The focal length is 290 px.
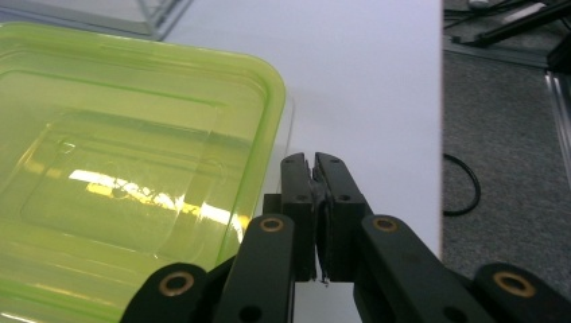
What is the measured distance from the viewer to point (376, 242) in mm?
65

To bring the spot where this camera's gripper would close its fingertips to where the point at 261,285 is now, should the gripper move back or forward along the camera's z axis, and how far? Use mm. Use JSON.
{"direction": "back", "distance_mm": 59}

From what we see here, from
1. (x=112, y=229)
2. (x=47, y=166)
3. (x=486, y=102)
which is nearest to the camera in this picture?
(x=112, y=229)

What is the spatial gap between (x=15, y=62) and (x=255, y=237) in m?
0.237

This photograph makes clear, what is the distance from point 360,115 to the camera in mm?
173

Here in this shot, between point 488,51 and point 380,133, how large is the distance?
1.267m

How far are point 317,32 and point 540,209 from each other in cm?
98.0

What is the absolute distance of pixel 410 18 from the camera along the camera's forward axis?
8.50 inches

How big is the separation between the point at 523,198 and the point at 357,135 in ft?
3.146

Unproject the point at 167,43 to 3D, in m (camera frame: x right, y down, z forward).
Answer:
(-0.081, -0.081, 0.200)

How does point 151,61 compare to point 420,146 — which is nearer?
point 420,146

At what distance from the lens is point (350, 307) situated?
0.128 m

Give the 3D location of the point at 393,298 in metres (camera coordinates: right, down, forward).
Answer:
(0.020, 0.026, 0.054)

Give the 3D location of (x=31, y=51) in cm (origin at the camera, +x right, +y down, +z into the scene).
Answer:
(-17.9, -7.8, 20.6)

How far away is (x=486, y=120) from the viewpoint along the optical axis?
0.984 meters

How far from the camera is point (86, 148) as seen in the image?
0.557 ft

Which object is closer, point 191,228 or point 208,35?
point 191,228

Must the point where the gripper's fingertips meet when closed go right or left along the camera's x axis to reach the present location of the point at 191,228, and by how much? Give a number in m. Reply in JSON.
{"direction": "left", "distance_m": 0.054}

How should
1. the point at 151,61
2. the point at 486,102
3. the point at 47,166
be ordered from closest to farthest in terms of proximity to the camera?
the point at 47,166
the point at 151,61
the point at 486,102

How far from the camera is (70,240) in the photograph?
135 mm

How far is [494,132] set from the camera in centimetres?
96.1

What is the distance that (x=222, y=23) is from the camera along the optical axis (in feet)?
0.692

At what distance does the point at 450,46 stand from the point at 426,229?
1263 millimetres

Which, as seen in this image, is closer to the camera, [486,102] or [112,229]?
[112,229]

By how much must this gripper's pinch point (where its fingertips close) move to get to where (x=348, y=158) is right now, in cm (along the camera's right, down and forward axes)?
(2.6, -0.8, 4.7)

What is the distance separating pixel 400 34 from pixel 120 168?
203 millimetres

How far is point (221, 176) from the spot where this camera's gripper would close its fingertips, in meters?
0.067
